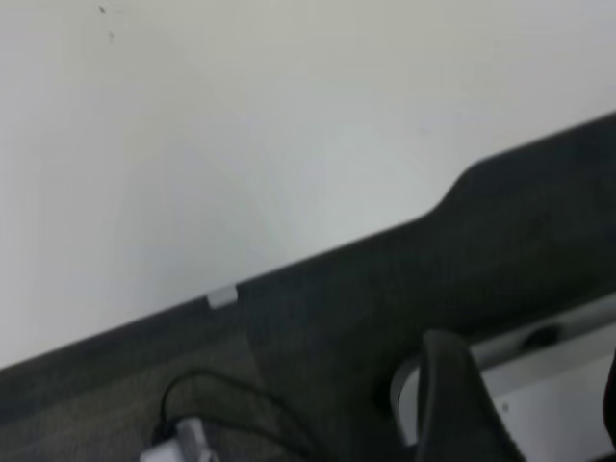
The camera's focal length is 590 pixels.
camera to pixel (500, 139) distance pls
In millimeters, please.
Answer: about 464 mm
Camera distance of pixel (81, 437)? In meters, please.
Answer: about 1.184 m
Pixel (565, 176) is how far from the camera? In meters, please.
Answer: about 1.269 m
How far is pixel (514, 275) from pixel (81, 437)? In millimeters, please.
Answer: about 945 mm
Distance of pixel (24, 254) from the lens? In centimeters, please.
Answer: about 45.1 cm
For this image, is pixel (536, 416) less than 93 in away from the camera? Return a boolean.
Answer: true
